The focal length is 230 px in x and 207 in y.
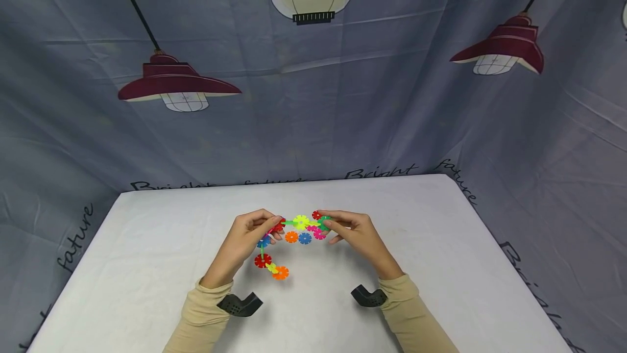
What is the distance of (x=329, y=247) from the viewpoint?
1.856 feet

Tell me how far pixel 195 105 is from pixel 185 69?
0.07 metres

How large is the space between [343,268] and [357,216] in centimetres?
18.4

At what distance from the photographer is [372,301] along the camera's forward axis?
397mm

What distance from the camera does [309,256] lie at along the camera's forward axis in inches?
21.66

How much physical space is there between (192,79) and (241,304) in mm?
417

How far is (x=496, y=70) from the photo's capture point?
0.49 m

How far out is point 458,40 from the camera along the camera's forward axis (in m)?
0.43

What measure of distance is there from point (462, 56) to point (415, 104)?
0.12 m

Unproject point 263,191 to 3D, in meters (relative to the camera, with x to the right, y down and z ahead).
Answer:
(-0.133, 0.049, 0.683)

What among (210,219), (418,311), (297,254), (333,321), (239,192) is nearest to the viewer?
(418,311)

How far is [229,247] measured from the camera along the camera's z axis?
1.275 ft

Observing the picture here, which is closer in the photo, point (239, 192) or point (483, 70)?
point (483, 70)

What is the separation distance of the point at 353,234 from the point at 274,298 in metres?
0.24

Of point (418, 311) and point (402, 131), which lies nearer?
point (418, 311)

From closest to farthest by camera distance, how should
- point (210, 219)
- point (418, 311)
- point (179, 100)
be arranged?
point (418, 311) < point (179, 100) < point (210, 219)

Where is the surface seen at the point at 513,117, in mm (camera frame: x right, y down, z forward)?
(422, -135, 473)

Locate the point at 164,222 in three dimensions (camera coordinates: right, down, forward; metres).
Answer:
(-0.377, 0.132, 0.605)

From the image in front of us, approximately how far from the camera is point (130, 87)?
1.274 ft

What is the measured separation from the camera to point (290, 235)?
582 mm

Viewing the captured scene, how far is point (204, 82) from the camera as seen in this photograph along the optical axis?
0.39m

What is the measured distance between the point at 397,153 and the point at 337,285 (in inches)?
16.35

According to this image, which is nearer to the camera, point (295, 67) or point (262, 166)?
point (295, 67)
